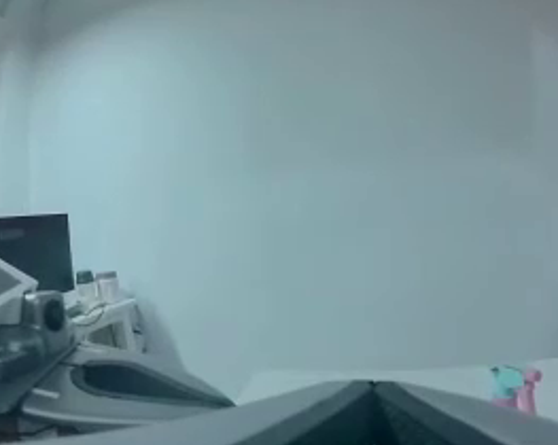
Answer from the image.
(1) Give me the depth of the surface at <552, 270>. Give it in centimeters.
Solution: Around 103.3 centimeters
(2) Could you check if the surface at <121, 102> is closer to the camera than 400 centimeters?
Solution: Yes
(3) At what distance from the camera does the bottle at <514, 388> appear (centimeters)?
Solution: Around 26.2 centimeters
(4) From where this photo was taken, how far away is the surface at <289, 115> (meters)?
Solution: Around 1.405 meters
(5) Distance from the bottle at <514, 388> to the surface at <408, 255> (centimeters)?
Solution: Around 103.9 centimeters
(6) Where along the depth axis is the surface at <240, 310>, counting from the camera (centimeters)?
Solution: Around 154.8 centimeters
